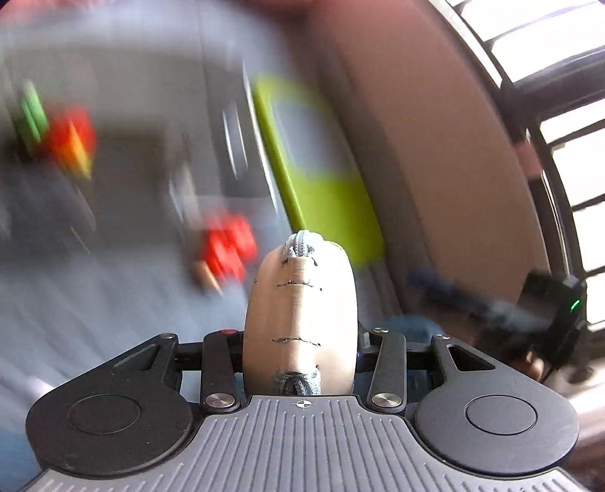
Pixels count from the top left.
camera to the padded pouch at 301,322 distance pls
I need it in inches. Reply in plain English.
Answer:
Maybe 3.1 inches.
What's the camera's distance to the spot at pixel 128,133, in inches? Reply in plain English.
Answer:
Around 11.9 inches.
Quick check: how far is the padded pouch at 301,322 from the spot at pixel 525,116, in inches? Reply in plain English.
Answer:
I get 23.0 inches.
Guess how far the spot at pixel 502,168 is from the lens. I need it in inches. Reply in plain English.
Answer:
15.6 inches.
